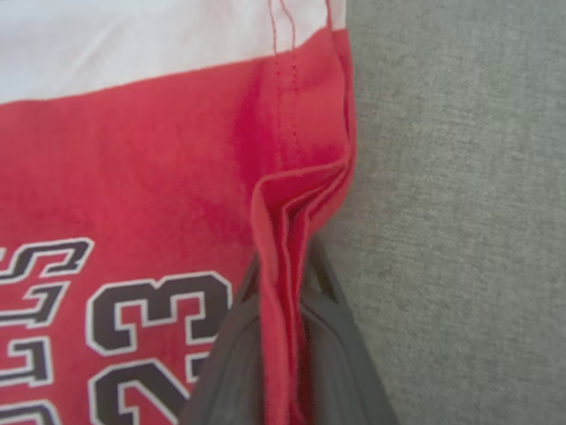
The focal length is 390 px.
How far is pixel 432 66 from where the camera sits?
10.4 centimetres

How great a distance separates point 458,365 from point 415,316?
15 millimetres

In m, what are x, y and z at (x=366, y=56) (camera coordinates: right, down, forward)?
(0.023, -0.042, 0.106)

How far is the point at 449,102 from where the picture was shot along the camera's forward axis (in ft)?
0.33

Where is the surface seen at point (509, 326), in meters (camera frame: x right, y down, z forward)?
(0.054, 0.027, 0.088)

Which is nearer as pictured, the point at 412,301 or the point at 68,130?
the point at 412,301

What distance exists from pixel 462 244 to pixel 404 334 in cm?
2.6

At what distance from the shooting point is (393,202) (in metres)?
0.10

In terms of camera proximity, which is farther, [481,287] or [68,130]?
[68,130]

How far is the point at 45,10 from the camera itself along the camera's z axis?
0.12 meters

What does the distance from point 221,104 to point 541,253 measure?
0.09 meters

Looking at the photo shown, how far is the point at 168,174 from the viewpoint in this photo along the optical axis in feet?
0.35

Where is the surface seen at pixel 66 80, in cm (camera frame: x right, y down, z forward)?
(-6.4, -3.9, 12.1)

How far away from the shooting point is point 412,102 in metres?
0.10

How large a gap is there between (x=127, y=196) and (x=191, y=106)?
3.1 cm

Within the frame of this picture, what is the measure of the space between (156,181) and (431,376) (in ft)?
0.28

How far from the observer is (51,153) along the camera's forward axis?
110mm

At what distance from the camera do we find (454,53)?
105 millimetres

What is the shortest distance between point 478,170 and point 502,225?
0.049 ft

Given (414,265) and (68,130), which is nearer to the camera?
(414,265)

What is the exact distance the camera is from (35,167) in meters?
0.11
